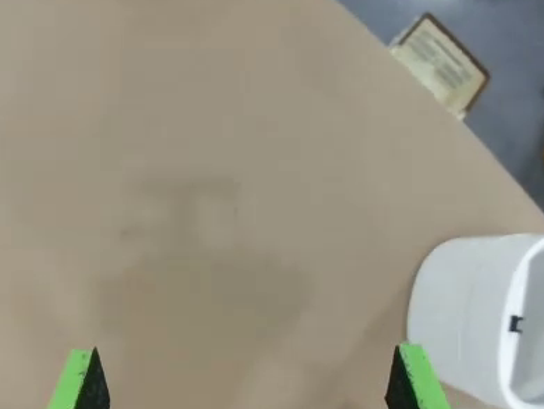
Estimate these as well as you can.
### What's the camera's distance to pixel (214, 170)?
about 15.7 inches

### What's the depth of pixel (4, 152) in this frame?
about 14.4 inches

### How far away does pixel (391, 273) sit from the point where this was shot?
about 16.6 inches

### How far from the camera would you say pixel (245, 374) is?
about 15.3 inches

